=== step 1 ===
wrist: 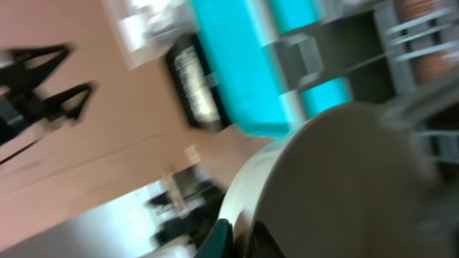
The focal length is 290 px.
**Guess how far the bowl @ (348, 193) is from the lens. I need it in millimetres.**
approx. 151 millimeters

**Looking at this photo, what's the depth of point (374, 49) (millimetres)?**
approx. 186 millimeters

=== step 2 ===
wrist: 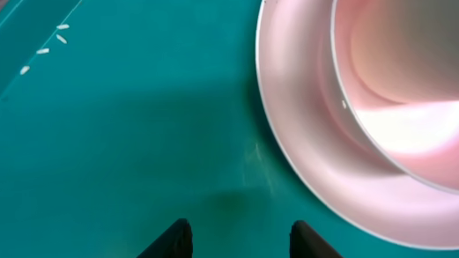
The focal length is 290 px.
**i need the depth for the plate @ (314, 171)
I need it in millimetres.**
approx. 139 millimeters

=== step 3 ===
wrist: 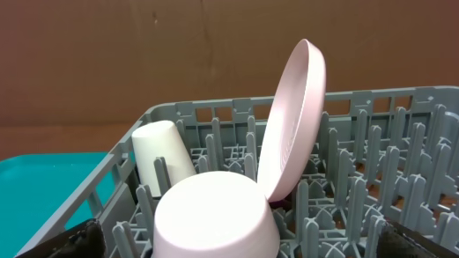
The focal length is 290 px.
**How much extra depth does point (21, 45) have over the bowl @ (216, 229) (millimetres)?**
approx. 440 millimeters

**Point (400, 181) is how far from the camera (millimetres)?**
approx. 336 millimeters

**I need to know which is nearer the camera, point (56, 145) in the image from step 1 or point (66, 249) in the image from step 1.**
point (56, 145) in the image from step 1

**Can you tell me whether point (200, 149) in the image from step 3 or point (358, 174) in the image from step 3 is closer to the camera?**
point (358, 174) in the image from step 3

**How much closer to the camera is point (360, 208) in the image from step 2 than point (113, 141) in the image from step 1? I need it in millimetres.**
830 millimeters

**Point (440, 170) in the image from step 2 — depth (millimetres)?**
approx. 138 millimeters

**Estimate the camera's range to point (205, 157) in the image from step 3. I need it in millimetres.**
approx. 321 millimeters

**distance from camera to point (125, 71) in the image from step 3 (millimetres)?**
approx. 634 millimeters

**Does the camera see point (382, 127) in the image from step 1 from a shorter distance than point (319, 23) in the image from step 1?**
yes

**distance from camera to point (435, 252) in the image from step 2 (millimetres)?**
approx. 151 millimeters

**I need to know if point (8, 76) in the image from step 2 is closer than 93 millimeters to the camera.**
no

